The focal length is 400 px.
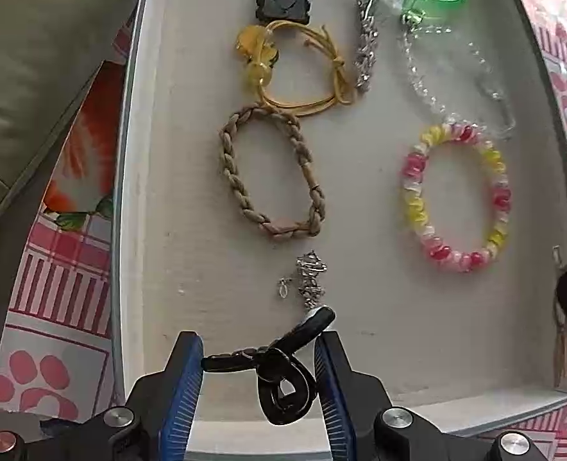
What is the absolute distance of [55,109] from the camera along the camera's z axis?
327 millimetres

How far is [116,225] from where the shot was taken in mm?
135

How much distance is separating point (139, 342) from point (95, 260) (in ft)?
0.14

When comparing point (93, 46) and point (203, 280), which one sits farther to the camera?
point (93, 46)

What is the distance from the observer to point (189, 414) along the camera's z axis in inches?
3.73

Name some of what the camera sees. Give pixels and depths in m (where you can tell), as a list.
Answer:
- black looped hair clip (277, 368): 0.111 m
- yellow cord tie (293, 69)
- white tray (151, 162): 0.171 m
- clear bead bracelet (460, 72)
- braided tan bracelet (270, 182)
- pink-yellow bead bracelet (456, 198)

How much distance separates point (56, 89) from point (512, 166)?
1.248 ft

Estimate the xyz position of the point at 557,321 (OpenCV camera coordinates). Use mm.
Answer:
(143, 46, 167)

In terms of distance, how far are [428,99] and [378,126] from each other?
0.116 ft

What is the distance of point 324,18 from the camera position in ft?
0.63

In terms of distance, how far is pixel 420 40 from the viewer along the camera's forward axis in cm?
19.6

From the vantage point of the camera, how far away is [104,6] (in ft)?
1.07

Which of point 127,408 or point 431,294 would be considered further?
point 431,294

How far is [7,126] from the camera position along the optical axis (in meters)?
0.29

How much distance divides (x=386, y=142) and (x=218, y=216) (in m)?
0.09

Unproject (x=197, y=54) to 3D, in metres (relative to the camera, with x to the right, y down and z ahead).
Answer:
(-0.042, -0.088, 0.182)

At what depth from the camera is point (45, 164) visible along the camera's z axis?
13.71 inches

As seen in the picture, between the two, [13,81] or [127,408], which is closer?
[127,408]
